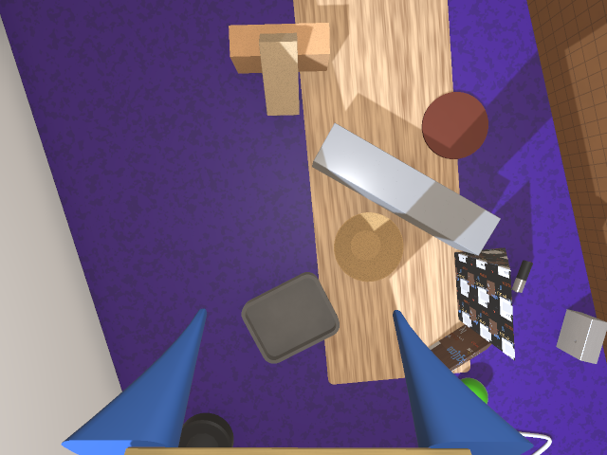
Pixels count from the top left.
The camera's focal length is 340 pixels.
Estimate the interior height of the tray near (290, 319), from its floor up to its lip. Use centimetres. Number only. 1.4
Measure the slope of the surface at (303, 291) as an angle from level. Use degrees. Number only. 0
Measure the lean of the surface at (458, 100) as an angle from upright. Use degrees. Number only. 90
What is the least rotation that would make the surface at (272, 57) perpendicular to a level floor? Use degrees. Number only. 41
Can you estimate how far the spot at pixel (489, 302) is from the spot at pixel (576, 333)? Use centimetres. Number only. 19.7
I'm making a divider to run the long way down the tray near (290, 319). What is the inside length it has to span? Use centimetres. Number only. 12.0
